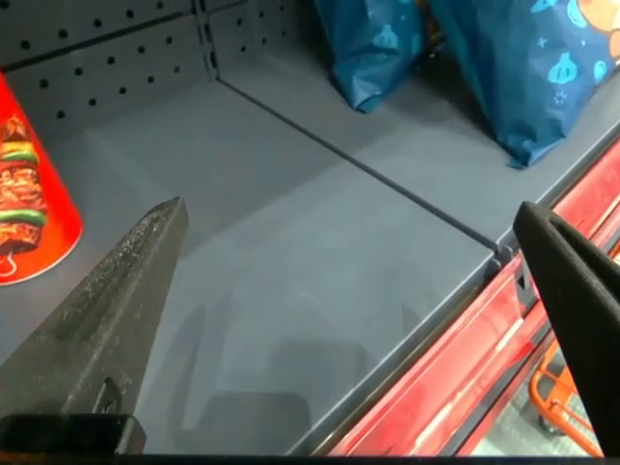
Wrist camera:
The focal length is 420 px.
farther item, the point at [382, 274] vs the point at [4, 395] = The point at [382, 274].
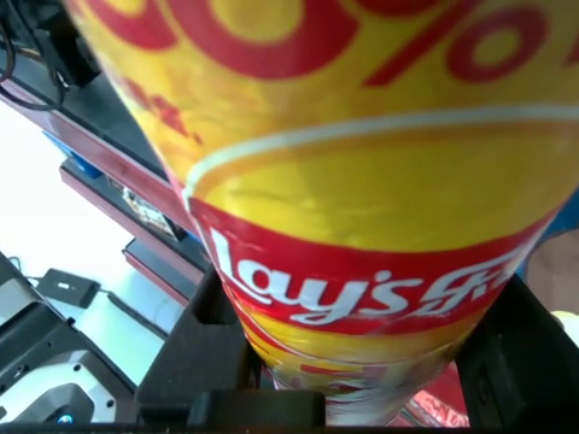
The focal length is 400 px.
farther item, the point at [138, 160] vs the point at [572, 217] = The point at [138, 160].
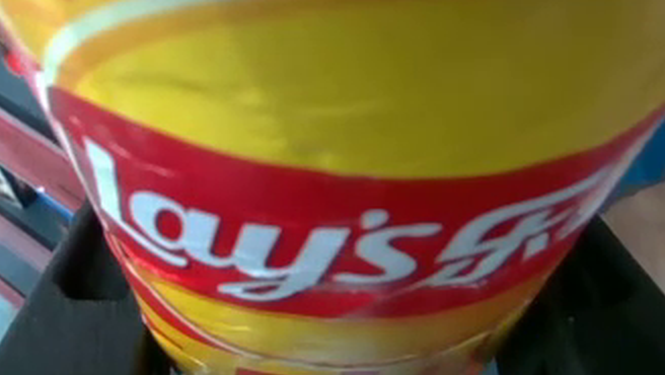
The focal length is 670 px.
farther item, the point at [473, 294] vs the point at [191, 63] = The point at [473, 294].
